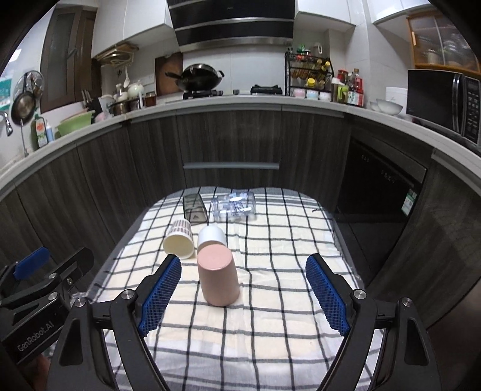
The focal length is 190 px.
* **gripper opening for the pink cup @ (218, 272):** 6.1 centimeters
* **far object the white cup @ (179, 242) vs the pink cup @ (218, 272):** the white cup
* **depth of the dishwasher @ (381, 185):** 60.4 centimeters
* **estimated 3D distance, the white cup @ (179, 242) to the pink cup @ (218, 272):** 16.6 centimeters
